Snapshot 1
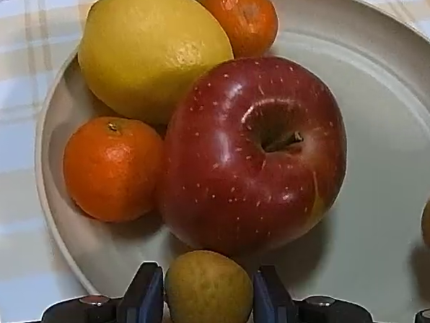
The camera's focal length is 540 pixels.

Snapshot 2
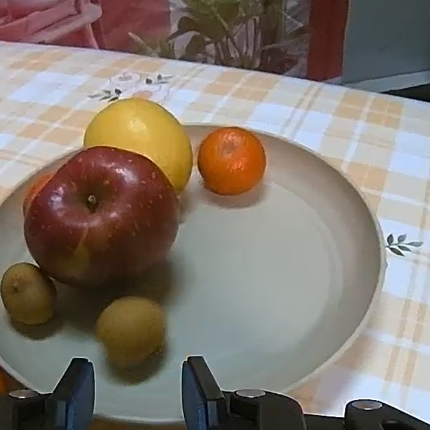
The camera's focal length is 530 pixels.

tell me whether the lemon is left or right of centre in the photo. left
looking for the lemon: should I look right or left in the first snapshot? left
